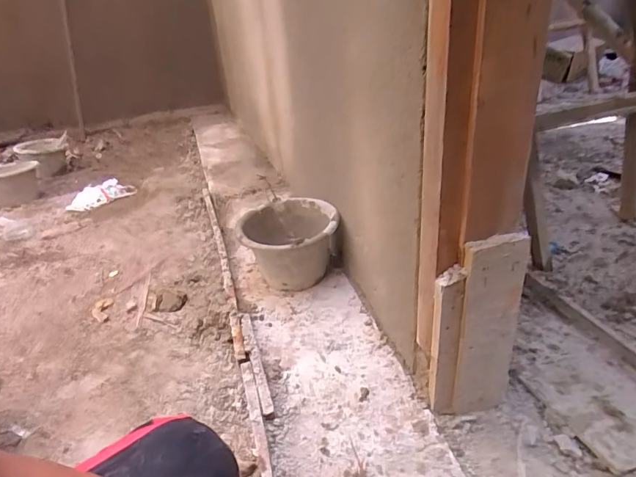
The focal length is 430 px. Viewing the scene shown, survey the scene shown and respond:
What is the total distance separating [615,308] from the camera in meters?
1.155

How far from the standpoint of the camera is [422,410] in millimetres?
760

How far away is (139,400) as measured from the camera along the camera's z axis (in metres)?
0.825

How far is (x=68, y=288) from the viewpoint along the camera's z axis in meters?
1.199

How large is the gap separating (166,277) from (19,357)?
395 mm

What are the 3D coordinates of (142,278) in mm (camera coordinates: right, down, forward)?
(-504, 115, 1211)

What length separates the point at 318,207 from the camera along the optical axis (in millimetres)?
1120

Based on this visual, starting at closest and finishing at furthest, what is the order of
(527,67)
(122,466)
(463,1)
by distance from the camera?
1. (122,466)
2. (463,1)
3. (527,67)

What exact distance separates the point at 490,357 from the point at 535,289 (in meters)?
0.511

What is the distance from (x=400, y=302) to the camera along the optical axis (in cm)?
84.1

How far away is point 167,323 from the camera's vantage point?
1037 millimetres

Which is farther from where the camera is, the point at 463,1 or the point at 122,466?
the point at 463,1

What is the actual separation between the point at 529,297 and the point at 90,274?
1218 mm

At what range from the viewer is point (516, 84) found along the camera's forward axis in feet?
1.758

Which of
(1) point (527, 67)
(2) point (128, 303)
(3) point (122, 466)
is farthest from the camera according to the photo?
(2) point (128, 303)

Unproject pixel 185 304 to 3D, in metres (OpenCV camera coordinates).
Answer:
(-0.338, 0.167, 1.078)

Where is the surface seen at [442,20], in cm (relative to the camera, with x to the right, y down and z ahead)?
(13.9, -24.4, 49.4)

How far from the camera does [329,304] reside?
100.9 centimetres

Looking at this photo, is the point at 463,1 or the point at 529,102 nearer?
the point at 463,1

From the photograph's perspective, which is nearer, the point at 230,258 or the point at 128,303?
the point at 128,303

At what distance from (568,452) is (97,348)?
97.0 centimetres

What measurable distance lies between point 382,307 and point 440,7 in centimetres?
56.6

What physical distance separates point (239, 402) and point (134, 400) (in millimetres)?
210
